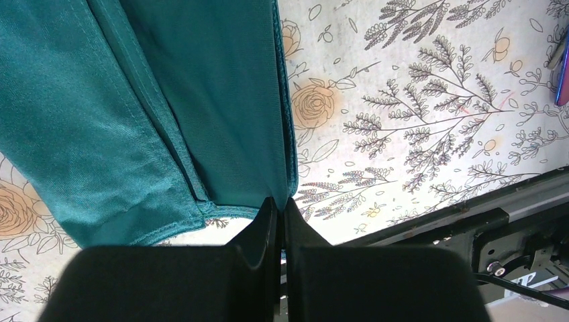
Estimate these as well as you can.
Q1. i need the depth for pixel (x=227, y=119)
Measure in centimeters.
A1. About 14.8 cm

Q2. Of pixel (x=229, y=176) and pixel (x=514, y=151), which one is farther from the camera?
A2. Pixel (x=514, y=151)

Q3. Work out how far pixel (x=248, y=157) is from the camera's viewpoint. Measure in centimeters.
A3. About 15.4 cm

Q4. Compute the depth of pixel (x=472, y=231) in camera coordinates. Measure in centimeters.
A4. About 24.6 cm

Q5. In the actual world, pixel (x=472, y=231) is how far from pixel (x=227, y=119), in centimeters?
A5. About 23.0 cm

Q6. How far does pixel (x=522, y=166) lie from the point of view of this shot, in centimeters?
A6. About 22.2 cm

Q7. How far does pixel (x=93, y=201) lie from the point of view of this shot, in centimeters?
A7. About 16.4 cm

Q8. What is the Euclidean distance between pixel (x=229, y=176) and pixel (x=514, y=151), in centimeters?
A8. About 20.9 cm

